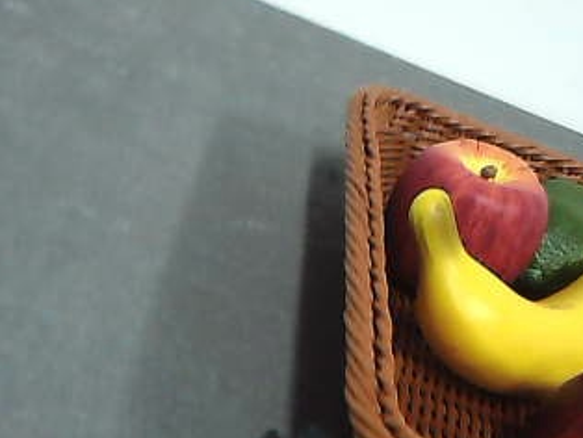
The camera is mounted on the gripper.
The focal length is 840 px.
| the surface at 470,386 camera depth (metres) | 0.344 |
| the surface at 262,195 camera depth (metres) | 0.429 |
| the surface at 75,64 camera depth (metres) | 0.472 |
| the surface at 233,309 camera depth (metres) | 0.342 |
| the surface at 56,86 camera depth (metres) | 0.442 |
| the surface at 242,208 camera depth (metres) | 0.410 |
